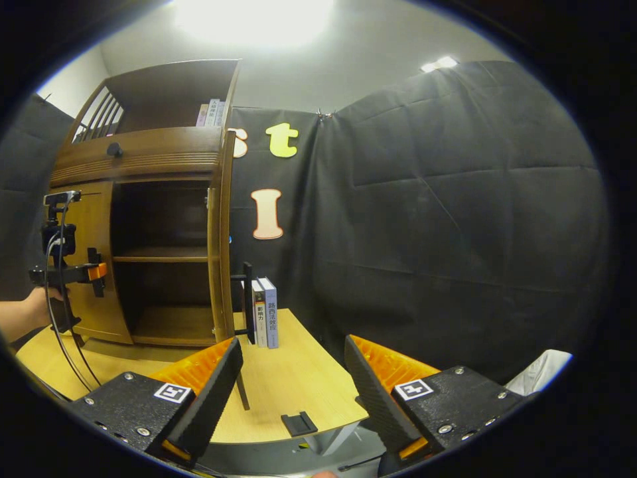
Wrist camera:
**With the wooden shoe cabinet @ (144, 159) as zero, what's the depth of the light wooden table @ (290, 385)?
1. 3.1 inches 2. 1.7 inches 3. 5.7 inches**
1

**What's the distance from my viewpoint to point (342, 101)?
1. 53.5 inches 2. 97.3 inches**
1

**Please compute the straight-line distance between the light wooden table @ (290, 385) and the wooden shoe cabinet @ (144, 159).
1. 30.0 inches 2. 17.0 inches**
1

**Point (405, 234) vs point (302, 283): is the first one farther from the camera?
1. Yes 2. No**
2

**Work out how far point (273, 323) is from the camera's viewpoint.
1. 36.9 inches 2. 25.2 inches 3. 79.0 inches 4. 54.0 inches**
2

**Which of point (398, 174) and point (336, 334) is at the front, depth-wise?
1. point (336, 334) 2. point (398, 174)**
2

